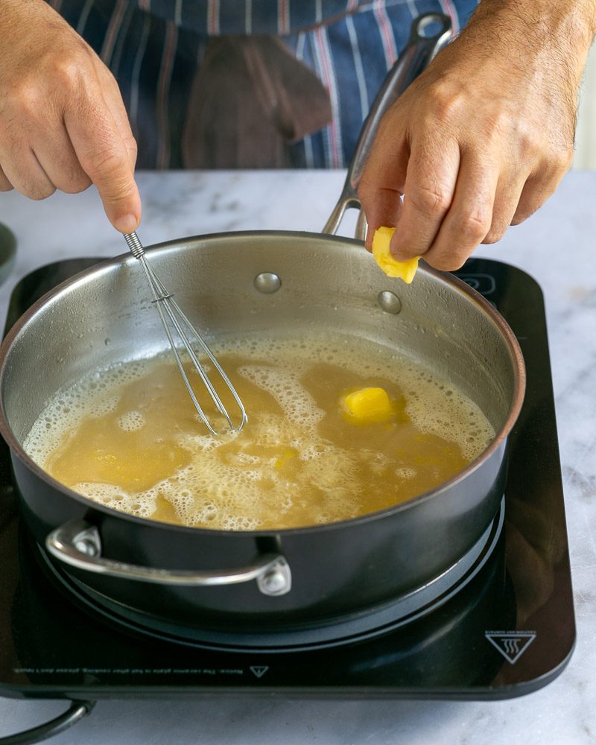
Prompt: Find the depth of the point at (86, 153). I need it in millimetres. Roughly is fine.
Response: 694 mm.

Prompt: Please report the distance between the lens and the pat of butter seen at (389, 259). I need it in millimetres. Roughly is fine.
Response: 707 mm.

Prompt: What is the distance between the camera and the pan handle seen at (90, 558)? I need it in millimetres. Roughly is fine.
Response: 576 mm.

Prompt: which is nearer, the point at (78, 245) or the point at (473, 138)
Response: The point at (473, 138).

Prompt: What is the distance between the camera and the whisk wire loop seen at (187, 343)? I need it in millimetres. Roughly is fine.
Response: 754 mm.

